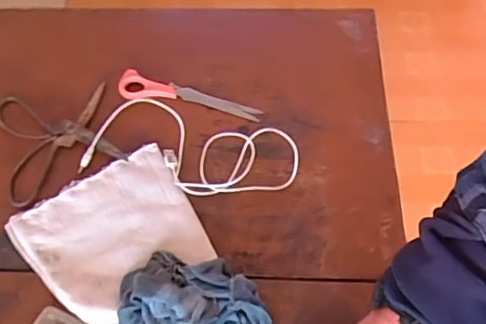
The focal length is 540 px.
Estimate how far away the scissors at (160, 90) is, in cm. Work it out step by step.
Edges: (120, 77), (259, 121)
True size across the view ≈ 19.2 cm
Apparent size = √((259 - 120)² + (121 - 77)²) = 146 px
Depth = focal length × true size / apparent size = 540 × 19.2 / 146 = 71.0 cm
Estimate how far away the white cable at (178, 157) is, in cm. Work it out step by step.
Edges: (97, 131), (298, 173)
True size across the view ≈ 25.2 cm
Apparent size = √((298 - 97)² + (173 - 131)²) = 205 px
Depth = focal length × true size / apparent size = 540 × 25.2 / 205 = 66.4 cm
